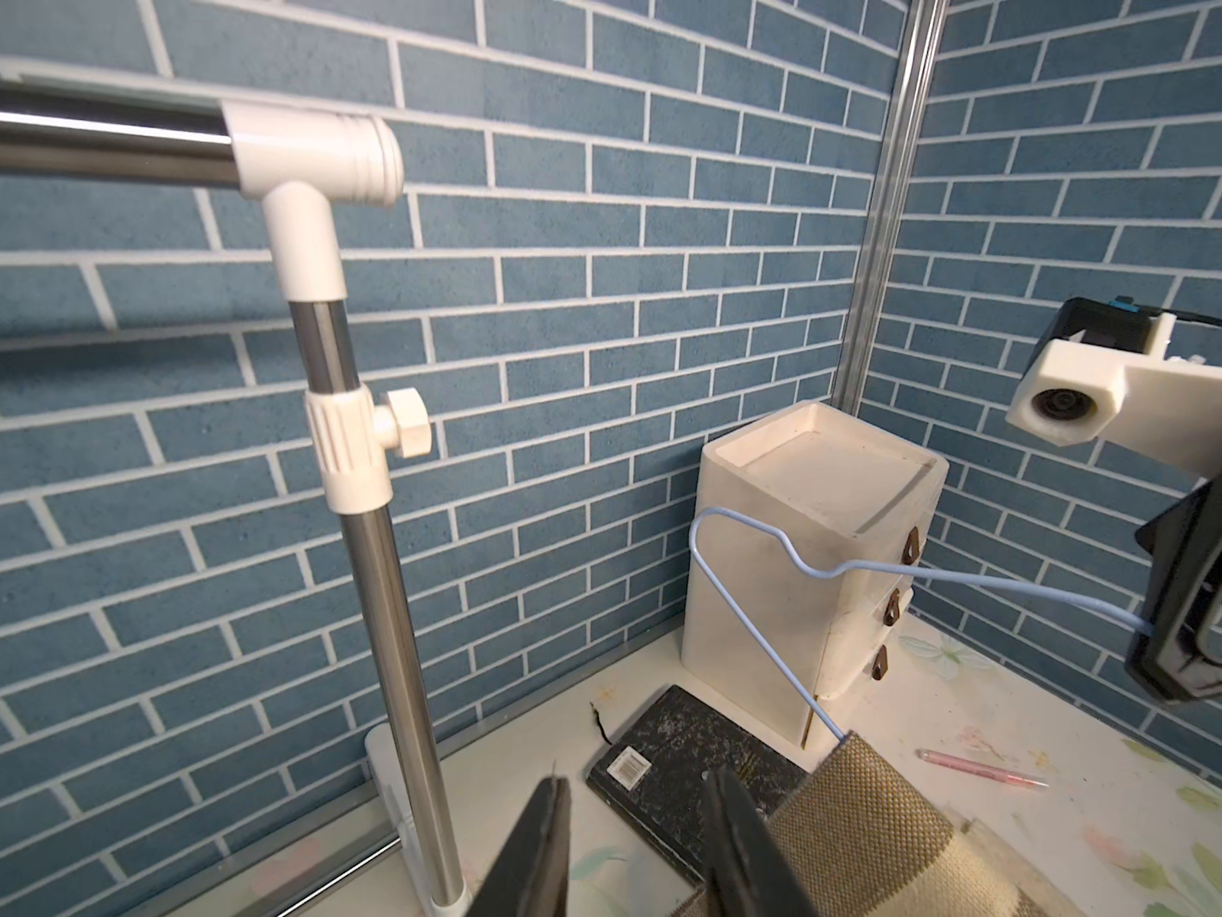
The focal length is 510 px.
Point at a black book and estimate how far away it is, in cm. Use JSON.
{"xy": [681, 740], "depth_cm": 54.5}
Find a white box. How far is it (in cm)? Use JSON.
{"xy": [814, 472], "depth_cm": 59.1}
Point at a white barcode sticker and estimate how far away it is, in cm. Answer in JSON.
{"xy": [631, 766], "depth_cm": 51.9}
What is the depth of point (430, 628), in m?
0.522
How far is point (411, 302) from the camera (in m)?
0.398
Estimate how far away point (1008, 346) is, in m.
0.661
